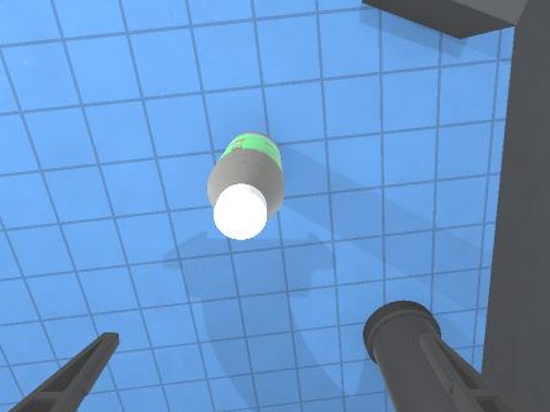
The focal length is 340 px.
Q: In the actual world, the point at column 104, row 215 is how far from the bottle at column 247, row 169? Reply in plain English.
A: ~22.0 centimetres
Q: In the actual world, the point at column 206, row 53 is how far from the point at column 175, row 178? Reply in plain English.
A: ~12.5 centimetres
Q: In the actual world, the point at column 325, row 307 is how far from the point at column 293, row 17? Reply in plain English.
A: ~31.2 centimetres
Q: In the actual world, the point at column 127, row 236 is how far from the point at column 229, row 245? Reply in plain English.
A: ~10.9 centimetres
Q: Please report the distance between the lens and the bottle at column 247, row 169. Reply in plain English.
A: Close to 22.0 centimetres.
